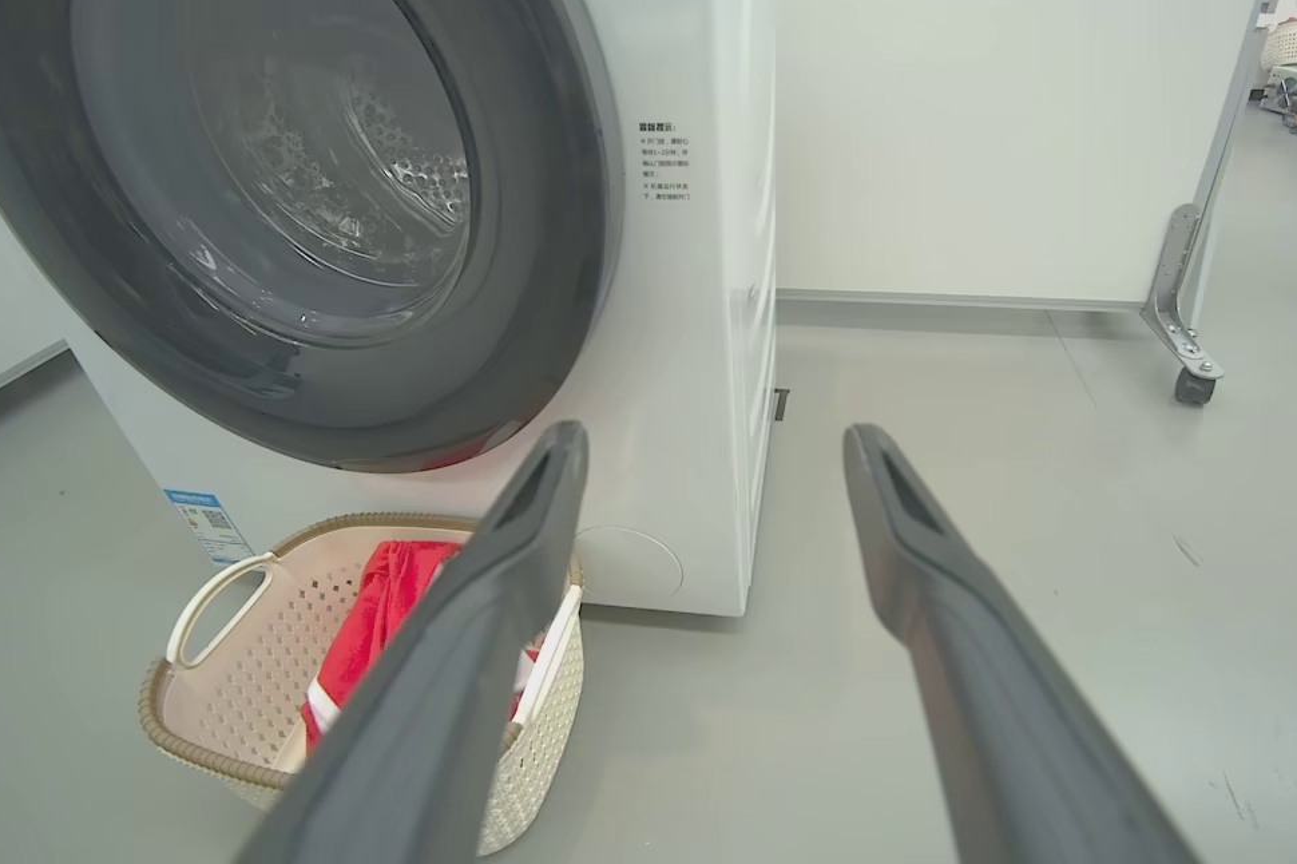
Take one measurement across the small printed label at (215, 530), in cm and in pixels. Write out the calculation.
Physical size ≈ 9.1 cm
Opposite edges: (188, 492), (236, 561)
Size in the image = sqrt((236 - 188)^2 + (561 - 492)^2) = 84 px
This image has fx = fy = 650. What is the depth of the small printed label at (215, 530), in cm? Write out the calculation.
Depth = focal length * physical size / size in the image = 650 * 9.1 / 84 = 70.4 cm
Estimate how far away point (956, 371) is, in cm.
101.0
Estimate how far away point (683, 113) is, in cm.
37.3
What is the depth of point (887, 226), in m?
1.010
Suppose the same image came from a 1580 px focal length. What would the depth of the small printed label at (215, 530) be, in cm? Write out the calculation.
Depth = focal length * physical size / size in the image = 1580 * 9.1 / 84 = 171.2 cm
